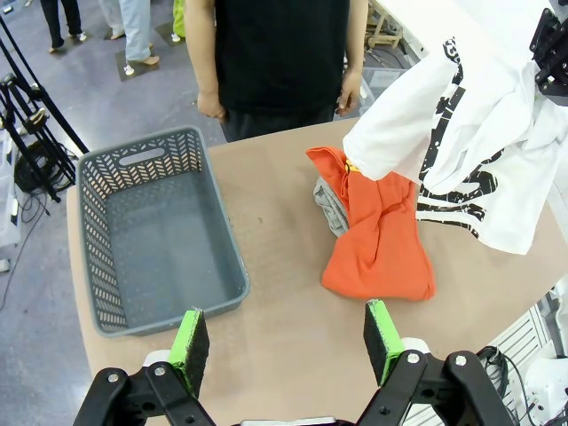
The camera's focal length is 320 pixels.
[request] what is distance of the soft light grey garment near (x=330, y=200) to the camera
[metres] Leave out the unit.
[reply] 0.577
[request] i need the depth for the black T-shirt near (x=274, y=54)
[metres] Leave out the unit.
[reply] 0.673
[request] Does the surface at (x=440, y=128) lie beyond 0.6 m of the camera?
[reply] no
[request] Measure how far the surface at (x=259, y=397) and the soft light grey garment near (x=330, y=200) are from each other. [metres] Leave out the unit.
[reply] 0.364
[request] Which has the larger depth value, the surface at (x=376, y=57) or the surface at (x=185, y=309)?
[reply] surface at (x=376, y=57)
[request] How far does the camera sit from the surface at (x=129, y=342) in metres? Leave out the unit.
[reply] 0.467
